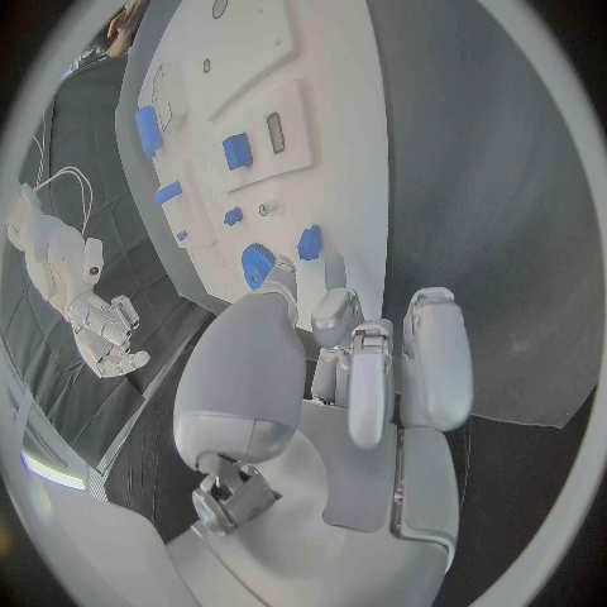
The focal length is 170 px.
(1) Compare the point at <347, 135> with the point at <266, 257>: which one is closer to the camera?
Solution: The point at <347, 135>.
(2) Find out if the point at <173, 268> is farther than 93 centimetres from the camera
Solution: Nope.
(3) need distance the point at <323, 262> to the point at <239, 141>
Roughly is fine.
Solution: 11 centimetres.
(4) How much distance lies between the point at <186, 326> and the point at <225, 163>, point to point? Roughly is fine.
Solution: 140 centimetres.
